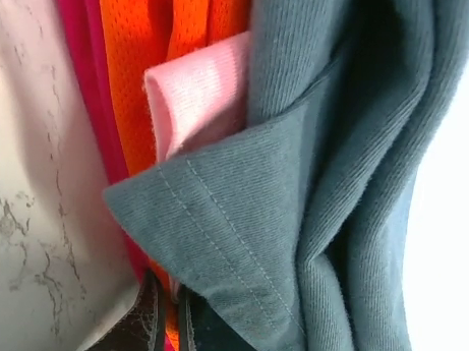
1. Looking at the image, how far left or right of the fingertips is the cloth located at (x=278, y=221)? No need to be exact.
Just about 2 cm right.
